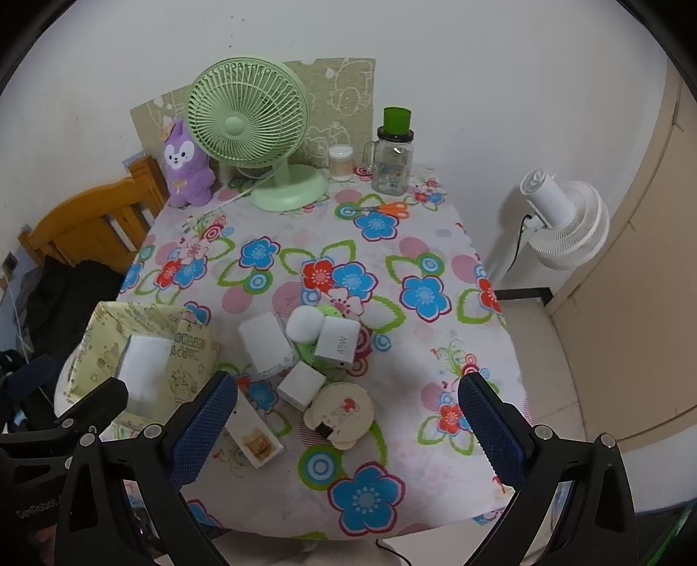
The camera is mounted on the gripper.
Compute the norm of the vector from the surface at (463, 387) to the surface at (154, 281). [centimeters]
about 53.9 cm
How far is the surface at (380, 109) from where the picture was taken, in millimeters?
about 502 mm
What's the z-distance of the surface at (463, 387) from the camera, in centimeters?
about 10.4 cm
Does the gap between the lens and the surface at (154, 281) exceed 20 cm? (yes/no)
yes
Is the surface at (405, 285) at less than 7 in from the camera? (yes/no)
no
